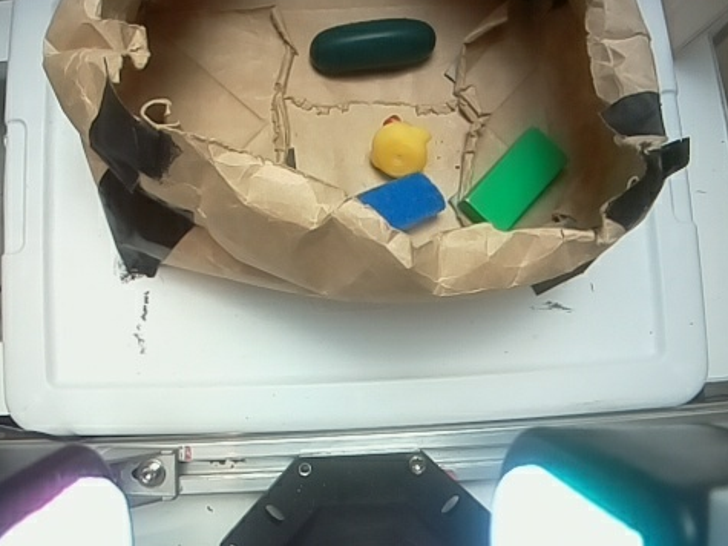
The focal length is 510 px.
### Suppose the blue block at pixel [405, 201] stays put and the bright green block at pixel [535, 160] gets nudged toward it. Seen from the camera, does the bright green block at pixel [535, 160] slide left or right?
Left

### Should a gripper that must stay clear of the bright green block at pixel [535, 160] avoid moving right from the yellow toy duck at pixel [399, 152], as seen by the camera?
Yes

